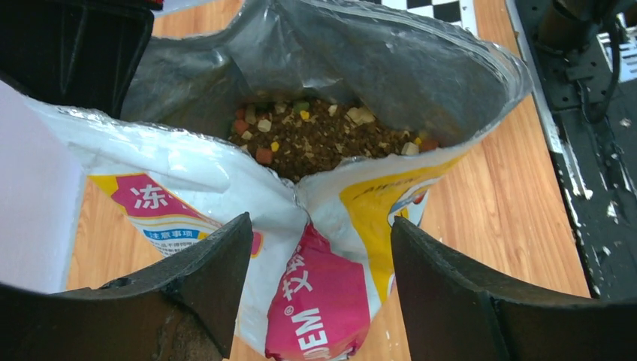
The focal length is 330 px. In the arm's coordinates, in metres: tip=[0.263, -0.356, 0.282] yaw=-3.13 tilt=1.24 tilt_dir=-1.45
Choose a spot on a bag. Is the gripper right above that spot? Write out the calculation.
Bag: pixel (339, 50)
Going straight down, the gripper lands at: (330, 227)
Offset right in the picture ≈ 0.001 m
Offset up in the picture ≈ 0.122 m
Picture right, in the arm's axes = (cos(yaw), sin(yaw)) = (cos(-3.13), sin(-3.13)) = (-1.000, -0.012)
Picture up, in the arm's axes = (-sin(yaw), cos(yaw)) = (0.012, -1.000)
Move = offset right · picture right + offset up · picture up = 0.001 · (-1.000, -0.012) + 0.122 · (0.012, -1.000) = (0.000, -0.122) m
Target = tip + move = (0.263, -0.356) + (0.000, -0.122) = (0.263, -0.478) m
Distance to move = √(0.000² + (-0.122)²) = 0.122 m
Lined up (within 0.02 m)? 0.122 ≥ 0.02, so no
